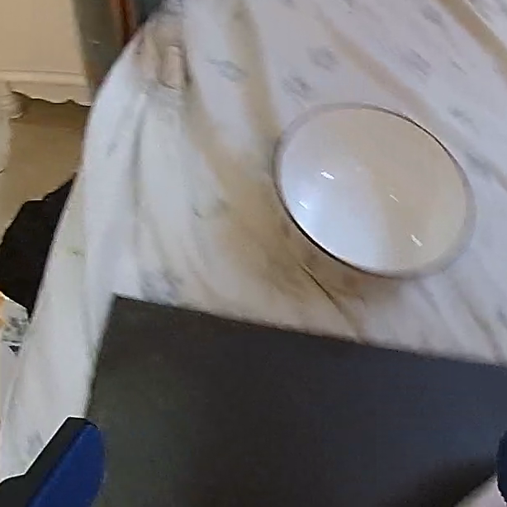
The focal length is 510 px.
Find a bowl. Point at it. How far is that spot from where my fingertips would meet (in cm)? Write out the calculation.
Where the fingertips would meet: at (298, 419), depth ≈ 13.1 cm
Bowl: at (371, 187), depth ≈ 31.9 cm
Forward = object depth - fingertip depth = 31.9 - 13.1 = 18.8 cm
Right of the fingertips ≈ 4.6 cm
Down from the fingertips ≈ -9.9 cm
Straight-line distance = √(forward² + right² + down²) = √(18.8² + 4.6² + (-9.9)²) = 21.7 cm
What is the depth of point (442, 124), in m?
0.368
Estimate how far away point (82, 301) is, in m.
0.266
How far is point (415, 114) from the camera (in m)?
0.366
